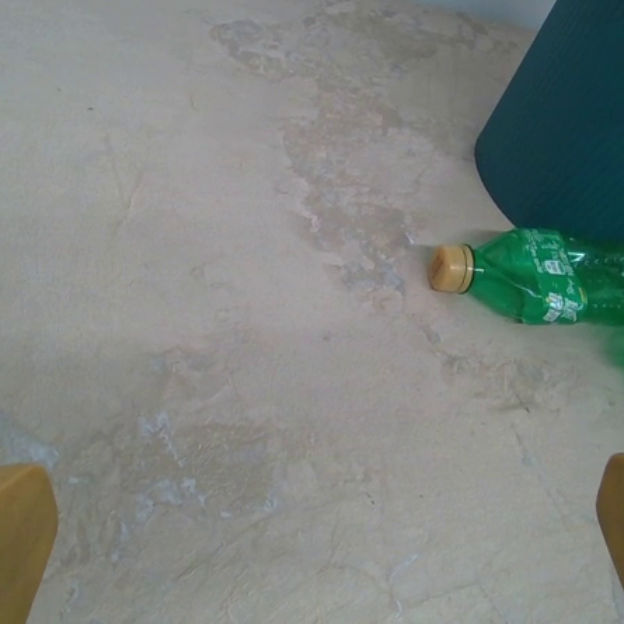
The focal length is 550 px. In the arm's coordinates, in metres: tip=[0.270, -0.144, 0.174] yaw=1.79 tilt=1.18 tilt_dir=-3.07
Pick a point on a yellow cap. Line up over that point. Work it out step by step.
Yellow cap: at (452, 265)
Going straight down, the gripper lands at: (183, 622)
Gap right in the picture ≈ 0.131 m
Gap up in the picture ≈ 0.196 m
Picture right, in the arm's axes = (cos(yaw), sin(yaw)) = (cos(1.79), sin(1.79)) = (-0.217, 0.976)
Picture up, in the arm's axes = (-sin(yaw), cos(yaw)) = (-0.976, -0.217)
Move = gap right · picture right + gap up · picture up = 0.131 · (-0.217, 0.976) + 0.196 · (-0.976, -0.217) = (-0.220, 0.085) m
Goal = tip + move = (0.270, -0.144) + (-0.220, 0.085) = (0.050, -0.059) m
Length of the move = √((-0.220)² + 0.085²) = 0.236 m
Lined up before the move (within 0.02 m)? 0.236 ≥ 0.02, so no
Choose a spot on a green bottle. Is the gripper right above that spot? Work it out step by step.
Green bottle: at (539, 276)
Going straight down, the gripper lands at: (183, 622)
Gap right in the picture ≈ 0.188 m
Gap up in the picture ≈ 0.194 m
Picture right, in the arm's axes = (cos(yaw), sin(yaw)) = (cos(1.79), sin(1.79)) = (-0.217, 0.976)
Picture up, in the arm's axes = (-sin(yaw), cos(yaw)) = (-0.976, -0.217)
Move = gap right · picture right + gap up · picture up = 0.188 · (-0.217, 0.976) + 0.194 · (-0.976, -0.217) = (-0.230, 0.141) m
Goal = tip + move = (0.270, -0.144) + (-0.230, 0.141) = (0.040, -0.003) m
Length of the move = √((-0.230)² + 0.141²) = 0.270 m
Lined up (within 0.02 m)? 0.270 ≥ 0.02, so no
